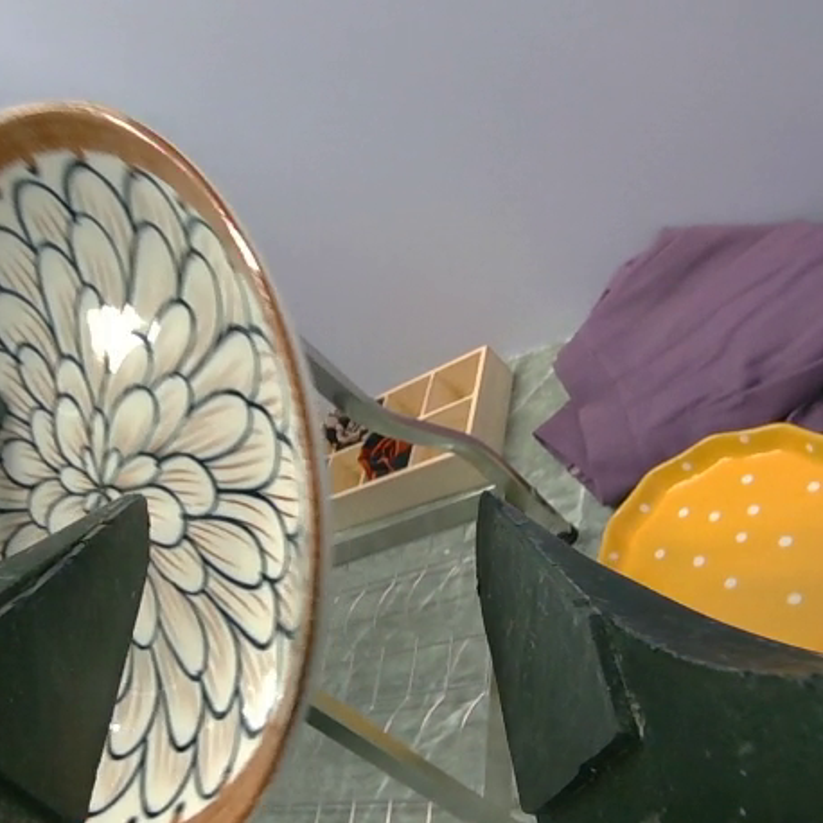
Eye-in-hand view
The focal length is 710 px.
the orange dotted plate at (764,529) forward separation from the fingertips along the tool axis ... 0.165 m
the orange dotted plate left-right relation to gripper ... right
